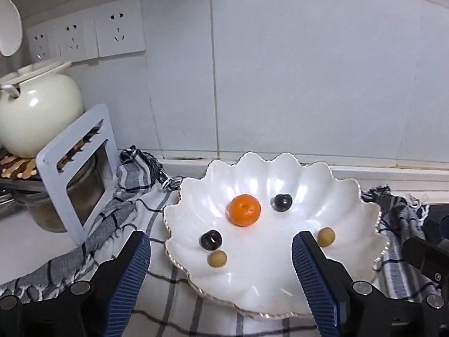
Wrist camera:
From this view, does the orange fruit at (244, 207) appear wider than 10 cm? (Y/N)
N

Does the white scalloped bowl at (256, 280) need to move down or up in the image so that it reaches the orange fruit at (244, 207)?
Up

